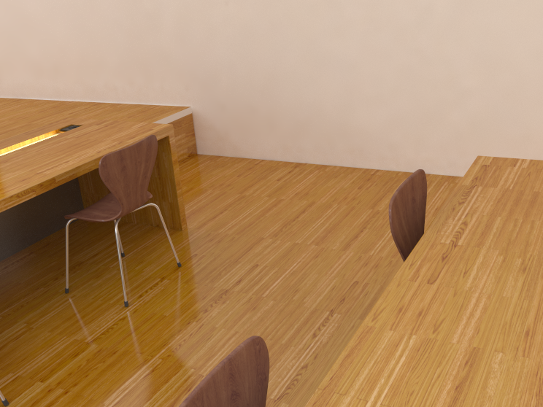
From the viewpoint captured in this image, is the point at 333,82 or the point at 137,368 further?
the point at 333,82

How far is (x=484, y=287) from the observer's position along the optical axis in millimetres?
1626

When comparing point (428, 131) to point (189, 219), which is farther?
point (428, 131)

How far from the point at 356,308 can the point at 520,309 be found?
1253 mm

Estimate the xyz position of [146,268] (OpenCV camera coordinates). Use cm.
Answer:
(-63, 33, 325)

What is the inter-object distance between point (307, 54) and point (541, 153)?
161 centimetres

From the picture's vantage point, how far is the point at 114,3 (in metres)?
4.91

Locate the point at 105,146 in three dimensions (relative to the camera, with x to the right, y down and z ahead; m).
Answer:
(-0.80, -0.27, 3.16)

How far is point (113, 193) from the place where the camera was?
2788mm

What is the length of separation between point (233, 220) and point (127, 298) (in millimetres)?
944

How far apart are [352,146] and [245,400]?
10.7 feet

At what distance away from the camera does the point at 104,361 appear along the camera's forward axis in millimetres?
2518

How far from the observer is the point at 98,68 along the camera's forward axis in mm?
5220

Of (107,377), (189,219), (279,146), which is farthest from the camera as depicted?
(279,146)

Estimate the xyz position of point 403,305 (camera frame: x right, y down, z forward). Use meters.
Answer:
(0.32, 0.25, 1.58)

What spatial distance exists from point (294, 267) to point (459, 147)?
5.15 feet

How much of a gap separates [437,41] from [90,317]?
100 inches

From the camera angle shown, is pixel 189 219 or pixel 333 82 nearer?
pixel 189 219

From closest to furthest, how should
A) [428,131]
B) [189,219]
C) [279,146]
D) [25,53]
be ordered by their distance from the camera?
[189,219], [428,131], [279,146], [25,53]

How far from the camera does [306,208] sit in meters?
3.82

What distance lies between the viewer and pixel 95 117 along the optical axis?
481 centimetres

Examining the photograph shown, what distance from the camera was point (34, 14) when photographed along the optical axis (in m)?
5.33

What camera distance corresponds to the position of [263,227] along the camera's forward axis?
142 inches
